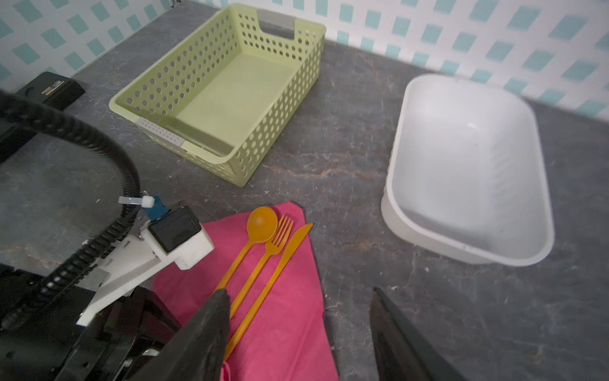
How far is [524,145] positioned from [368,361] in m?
0.31

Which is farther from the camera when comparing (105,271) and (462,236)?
(462,236)

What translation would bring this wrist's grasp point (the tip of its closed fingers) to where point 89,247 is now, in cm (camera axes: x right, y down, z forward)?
(-13.8, -1.0, 4.7)

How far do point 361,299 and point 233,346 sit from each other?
149 mm

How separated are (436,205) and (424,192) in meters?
0.02

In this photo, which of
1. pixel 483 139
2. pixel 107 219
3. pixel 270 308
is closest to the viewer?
pixel 270 308

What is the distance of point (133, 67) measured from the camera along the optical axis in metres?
0.47

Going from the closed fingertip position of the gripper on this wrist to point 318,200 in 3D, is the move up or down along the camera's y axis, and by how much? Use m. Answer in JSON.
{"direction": "up", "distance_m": 0.026}

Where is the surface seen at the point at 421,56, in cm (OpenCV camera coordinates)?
(26.3, -25.4, 45.8)

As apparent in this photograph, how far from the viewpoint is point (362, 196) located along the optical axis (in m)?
0.31

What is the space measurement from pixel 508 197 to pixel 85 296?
0.44 metres

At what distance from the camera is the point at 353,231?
0.28 meters

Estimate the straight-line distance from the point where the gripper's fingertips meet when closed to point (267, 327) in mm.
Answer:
176

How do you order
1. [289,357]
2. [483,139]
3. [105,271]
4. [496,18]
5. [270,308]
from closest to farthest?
[105,271], [289,357], [270,308], [483,139], [496,18]

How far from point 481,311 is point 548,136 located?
11.95 inches

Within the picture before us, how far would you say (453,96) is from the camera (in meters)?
0.33

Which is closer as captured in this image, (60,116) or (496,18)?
(60,116)

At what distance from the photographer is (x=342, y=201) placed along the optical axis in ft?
1.00

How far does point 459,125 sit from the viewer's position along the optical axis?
0.35 m

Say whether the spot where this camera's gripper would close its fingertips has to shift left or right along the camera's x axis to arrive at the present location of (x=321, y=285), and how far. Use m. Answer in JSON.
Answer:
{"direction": "right", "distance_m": 0.028}

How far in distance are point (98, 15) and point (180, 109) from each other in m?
0.40

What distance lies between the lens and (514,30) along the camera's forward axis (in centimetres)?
36.1

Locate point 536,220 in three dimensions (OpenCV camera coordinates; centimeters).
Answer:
(25.3, 3.8, 22.6)

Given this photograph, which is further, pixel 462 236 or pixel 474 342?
pixel 462 236

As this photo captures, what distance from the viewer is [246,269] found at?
0.867 feet

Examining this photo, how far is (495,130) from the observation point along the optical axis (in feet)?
1.06

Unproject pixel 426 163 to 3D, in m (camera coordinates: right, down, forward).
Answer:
(0.194, -0.026, 0.322)
